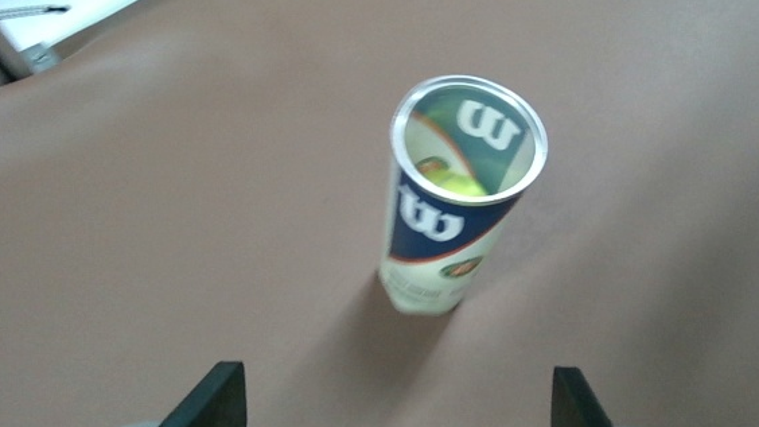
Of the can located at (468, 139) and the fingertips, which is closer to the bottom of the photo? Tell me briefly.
The fingertips are nearer the bottom of the photo than the can located at (468, 139).
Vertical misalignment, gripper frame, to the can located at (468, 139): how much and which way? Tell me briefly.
That's 8.4 centimetres up, gripper frame.
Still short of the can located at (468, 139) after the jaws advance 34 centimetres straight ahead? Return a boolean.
false
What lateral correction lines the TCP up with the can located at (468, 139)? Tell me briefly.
3.1 centimetres right to line up with the can located at (468, 139).
